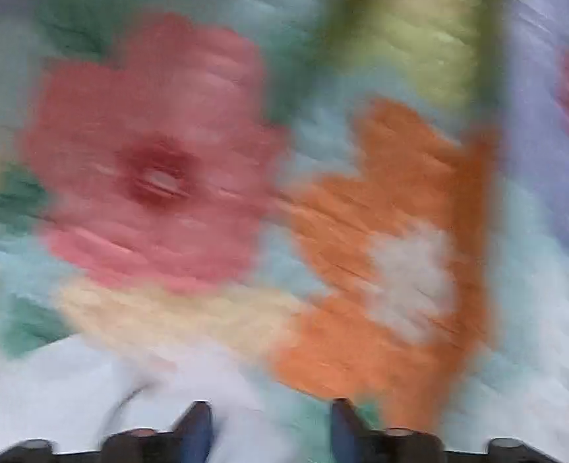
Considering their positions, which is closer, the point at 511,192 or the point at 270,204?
the point at 511,192

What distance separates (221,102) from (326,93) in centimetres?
5.5

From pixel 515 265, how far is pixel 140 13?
20.6 cm

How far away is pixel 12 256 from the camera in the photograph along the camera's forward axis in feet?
0.751

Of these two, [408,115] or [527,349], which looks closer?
[527,349]

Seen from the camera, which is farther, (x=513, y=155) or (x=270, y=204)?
(x=270, y=204)

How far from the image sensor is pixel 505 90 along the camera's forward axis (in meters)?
0.216

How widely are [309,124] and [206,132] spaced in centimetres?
5.4

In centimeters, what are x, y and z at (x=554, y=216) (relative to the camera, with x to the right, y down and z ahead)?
(12.0, -1.0, 19.6)

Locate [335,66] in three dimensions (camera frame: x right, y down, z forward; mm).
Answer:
(27, -87, 248)

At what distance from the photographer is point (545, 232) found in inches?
7.81

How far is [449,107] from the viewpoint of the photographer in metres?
0.236

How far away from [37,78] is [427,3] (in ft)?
0.646

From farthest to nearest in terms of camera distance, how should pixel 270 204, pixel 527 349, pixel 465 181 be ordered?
pixel 270 204, pixel 465 181, pixel 527 349

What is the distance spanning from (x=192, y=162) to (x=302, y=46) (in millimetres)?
83

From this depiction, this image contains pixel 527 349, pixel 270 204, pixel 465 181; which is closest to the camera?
pixel 527 349

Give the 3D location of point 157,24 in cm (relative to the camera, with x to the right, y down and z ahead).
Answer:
(-5.9, -10.0, 21.5)

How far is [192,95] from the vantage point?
23.9cm

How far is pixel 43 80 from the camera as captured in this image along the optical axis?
0.210m

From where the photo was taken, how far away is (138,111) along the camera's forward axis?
0.777ft

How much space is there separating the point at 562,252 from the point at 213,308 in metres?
0.181

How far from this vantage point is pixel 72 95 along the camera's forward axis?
0.220m

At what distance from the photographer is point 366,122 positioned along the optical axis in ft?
0.829
